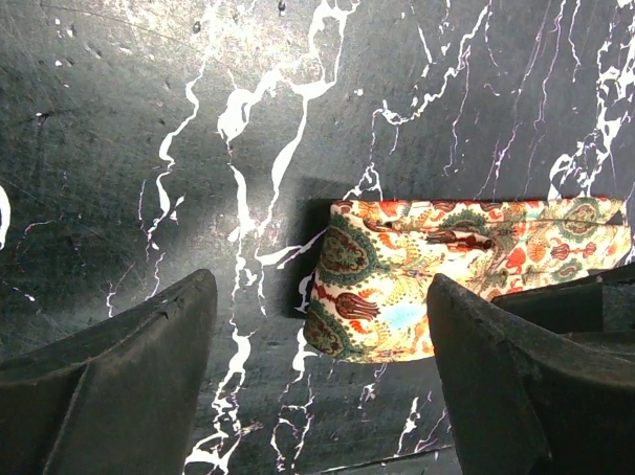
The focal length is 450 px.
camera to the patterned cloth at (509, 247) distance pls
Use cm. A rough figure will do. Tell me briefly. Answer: Its depth is about 27 cm.
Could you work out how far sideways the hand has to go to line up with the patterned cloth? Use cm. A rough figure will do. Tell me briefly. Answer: I'd say 11 cm right.
